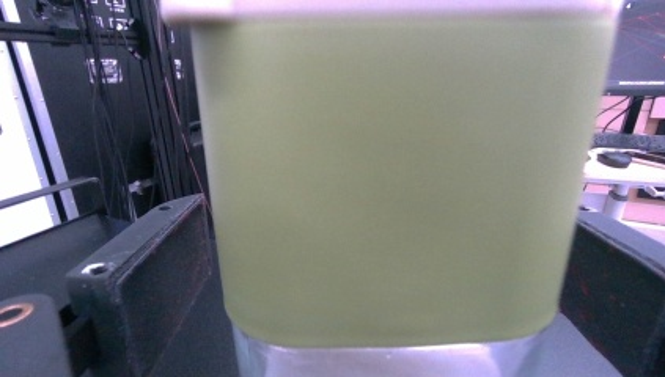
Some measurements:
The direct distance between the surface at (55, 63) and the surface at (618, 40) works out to 84.7 inches.
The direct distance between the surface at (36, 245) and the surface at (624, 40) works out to 60.0 inches.
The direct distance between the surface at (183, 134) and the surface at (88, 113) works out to 30.2 inches.
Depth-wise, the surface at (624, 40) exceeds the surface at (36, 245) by 33.8 inches.
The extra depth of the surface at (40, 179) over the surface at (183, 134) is 11.6 inches.
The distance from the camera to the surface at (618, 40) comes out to 43.3 inches.
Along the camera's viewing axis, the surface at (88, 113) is 62.9 inches out.
